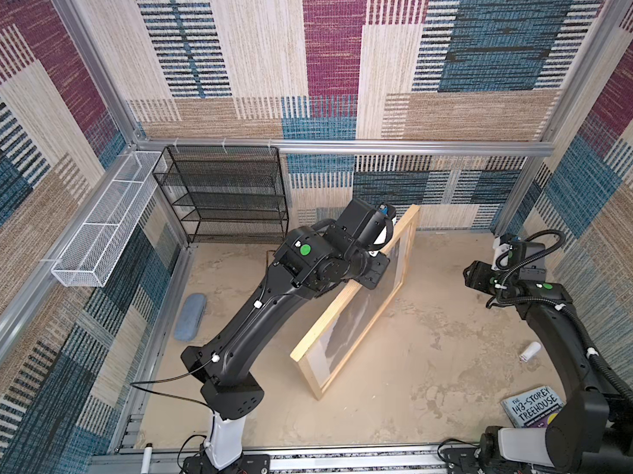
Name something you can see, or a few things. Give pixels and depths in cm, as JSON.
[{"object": "white wire mesh basket", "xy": [89, 255], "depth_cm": 72.0}, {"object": "blue grey glasses case", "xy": [190, 315], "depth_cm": 98.3}]
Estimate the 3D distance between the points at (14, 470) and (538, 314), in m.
0.96
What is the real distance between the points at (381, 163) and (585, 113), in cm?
53.8
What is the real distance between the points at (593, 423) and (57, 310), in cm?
95.0
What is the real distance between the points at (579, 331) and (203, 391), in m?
0.56
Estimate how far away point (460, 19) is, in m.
0.74
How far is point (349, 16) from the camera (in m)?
0.73
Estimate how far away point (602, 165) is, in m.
0.79
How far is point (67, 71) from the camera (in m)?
0.72
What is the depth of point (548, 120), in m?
0.94
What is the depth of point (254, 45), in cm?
77.5
